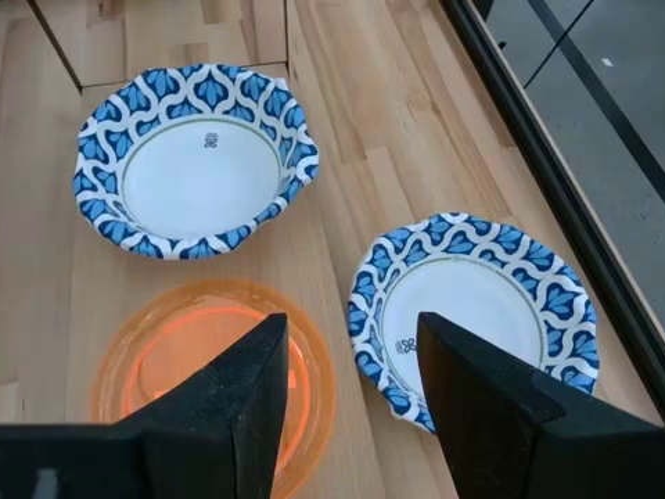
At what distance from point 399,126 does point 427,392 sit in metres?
0.407

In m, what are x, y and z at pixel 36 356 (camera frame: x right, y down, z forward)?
(-0.234, 0.085, 0.344)

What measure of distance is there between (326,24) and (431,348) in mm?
536

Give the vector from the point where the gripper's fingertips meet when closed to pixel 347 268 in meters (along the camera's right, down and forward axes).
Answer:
(0.006, -0.003, 0.283)

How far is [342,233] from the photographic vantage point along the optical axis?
0.409 metres

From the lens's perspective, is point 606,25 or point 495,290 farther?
point 606,25

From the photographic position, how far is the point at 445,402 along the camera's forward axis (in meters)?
0.090

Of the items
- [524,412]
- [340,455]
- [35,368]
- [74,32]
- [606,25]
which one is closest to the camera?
[524,412]

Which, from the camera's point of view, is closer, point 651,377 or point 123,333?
point 123,333

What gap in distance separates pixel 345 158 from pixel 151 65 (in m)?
0.251

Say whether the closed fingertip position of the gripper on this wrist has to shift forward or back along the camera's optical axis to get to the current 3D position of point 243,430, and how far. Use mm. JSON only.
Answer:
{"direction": "back", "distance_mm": 48}

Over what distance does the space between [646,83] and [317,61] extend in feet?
5.829

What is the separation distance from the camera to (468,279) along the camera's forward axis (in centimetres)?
38.7

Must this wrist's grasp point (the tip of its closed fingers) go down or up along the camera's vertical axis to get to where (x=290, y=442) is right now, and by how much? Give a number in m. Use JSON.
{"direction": "down", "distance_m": 0.103}

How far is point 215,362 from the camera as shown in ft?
0.251

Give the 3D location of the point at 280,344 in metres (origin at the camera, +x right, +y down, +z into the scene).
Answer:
(-0.010, 0.019, 0.089)

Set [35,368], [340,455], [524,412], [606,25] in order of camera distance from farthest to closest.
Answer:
[606,25], [35,368], [340,455], [524,412]

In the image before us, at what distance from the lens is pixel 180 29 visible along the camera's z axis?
0.528m

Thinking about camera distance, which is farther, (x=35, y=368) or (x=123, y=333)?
(x=35, y=368)

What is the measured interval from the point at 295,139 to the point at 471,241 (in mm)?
168

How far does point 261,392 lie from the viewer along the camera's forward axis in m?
0.072

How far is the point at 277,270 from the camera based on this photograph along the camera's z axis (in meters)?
0.339

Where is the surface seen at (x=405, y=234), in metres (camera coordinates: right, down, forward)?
(0.058, -0.012, 0.363)

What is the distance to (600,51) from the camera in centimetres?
182.3

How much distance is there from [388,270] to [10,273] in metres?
0.323

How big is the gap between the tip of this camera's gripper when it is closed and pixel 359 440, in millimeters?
207

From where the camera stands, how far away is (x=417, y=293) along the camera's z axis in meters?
0.381
